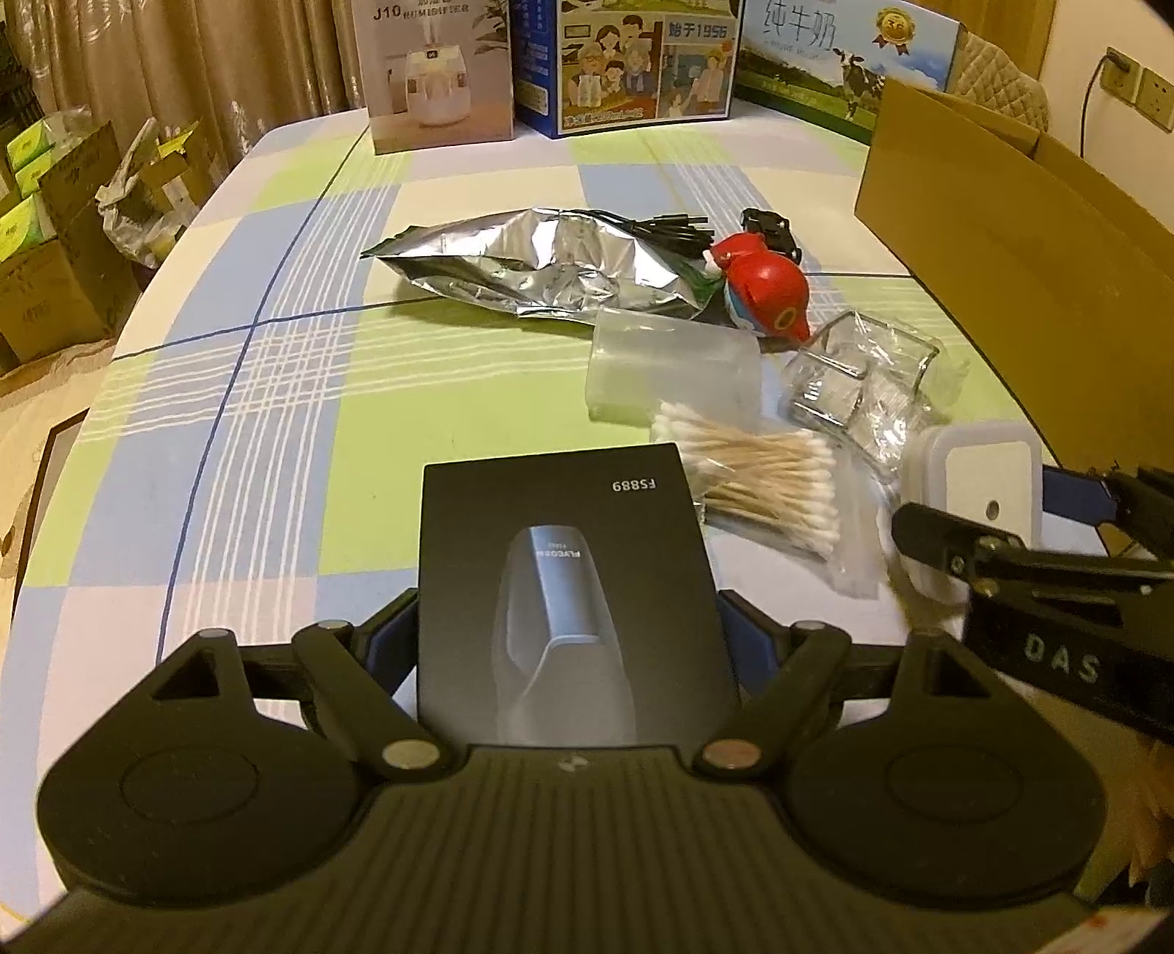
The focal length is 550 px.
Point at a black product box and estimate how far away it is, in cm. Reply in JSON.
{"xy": [572, 627], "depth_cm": 12.7}
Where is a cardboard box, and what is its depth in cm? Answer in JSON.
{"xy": [593, 67], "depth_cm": 39.9}
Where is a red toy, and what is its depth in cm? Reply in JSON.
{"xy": [768, 293], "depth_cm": 24.0}
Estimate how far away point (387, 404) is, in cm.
24.2
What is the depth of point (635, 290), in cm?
25.3
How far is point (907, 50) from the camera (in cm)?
38.1
